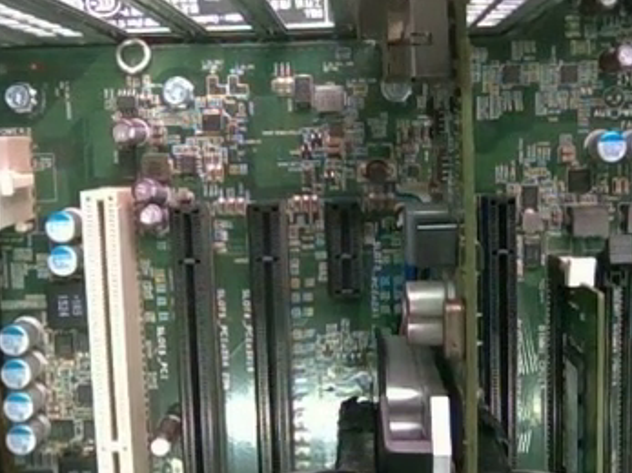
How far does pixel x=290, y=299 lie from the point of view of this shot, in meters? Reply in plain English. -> Depth: 0.198 metres.
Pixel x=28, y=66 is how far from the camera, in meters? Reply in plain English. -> It's 0.193 metres away.
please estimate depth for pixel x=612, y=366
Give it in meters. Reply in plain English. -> It's roughly 0.194 metres from the lens.
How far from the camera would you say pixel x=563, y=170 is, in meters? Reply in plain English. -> Depth: 0.190 metres.
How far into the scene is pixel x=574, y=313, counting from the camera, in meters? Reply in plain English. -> 0.178 metres from the camera.
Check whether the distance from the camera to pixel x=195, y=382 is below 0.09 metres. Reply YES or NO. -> NO
